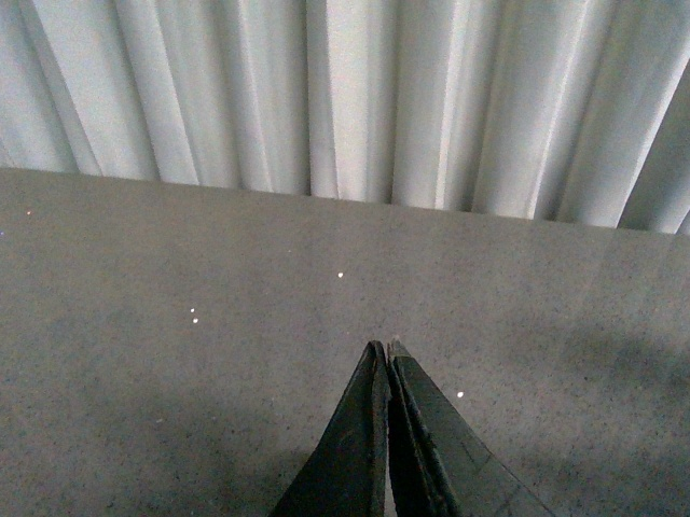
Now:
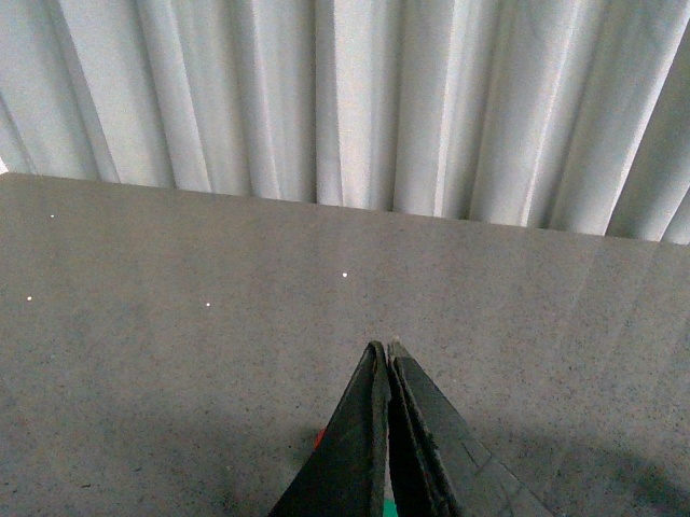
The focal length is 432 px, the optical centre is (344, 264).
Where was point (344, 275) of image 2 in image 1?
[340, 275]
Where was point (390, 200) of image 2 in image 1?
[389, 192]
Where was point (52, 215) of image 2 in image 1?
[28, 212]
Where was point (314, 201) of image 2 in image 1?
[308, 194]
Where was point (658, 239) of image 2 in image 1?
[674, 231]
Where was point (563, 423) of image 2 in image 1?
[581, 443]
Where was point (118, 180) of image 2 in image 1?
[99, 173]
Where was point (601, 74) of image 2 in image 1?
[616, 54]
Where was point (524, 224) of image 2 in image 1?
[531, 216]
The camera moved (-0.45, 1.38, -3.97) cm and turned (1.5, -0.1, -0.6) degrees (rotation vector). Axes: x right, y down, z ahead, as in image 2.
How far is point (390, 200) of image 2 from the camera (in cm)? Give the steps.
In image 1: (389, 192)
Lens distortion: small
With the camera's turn undone = (389, 192) rotated by (-1.5, 0.1, 0.6) degrees = (390, 204)
Shift in y = 204 − 200 = 4 px, too small to triangulate
Depth ≈ 74.5 cm
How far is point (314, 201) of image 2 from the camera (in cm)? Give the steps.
In image 1: (308, 194)
Lens distortion: small
With the camera's turn undone = (308, 194) rotated by (-1.5, 0.1, 0.6) degrees = (310, 205)
Shift in x = 310 − 314 = -4 px, too small to triangulate
Depth ≈ 77.7 cm
